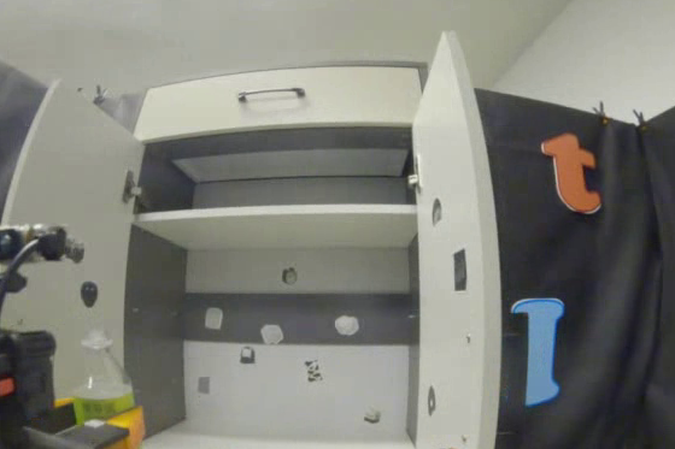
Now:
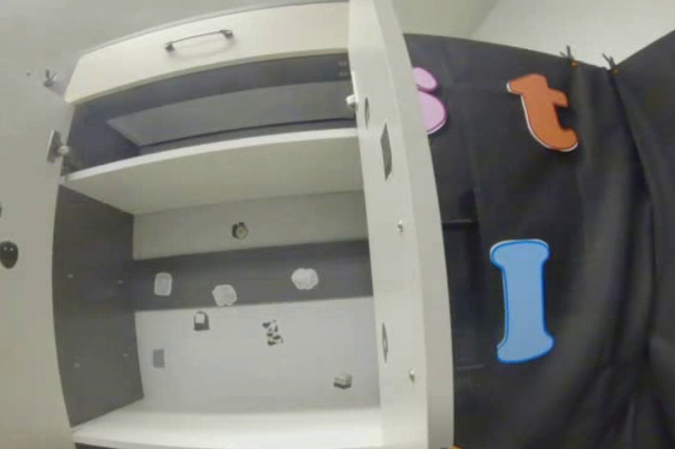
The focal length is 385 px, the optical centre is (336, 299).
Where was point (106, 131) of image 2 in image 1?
[170, 169]
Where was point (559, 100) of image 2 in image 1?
[588, 161]
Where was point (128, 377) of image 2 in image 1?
[174, 401]
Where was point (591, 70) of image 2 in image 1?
[620, 128]
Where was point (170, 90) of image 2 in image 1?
[239, 142]
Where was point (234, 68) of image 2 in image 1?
[304, 130]
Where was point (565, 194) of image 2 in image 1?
[585, 254]
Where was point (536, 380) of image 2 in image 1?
[540, 424]
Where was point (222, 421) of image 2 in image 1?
[261, 447]
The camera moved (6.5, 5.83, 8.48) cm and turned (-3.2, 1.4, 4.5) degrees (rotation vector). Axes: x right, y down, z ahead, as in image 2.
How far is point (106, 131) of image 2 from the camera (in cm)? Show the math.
Match in image 1: (170, 169)
Lens distortion: too large to triangulate
Depth by eye ≈ 58.0 cm
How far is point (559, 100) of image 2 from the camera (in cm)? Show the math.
Match in image 1: (588, 161)
Lens distortion: too large to triangulate
Depth by eye ≈ 80.0 cm
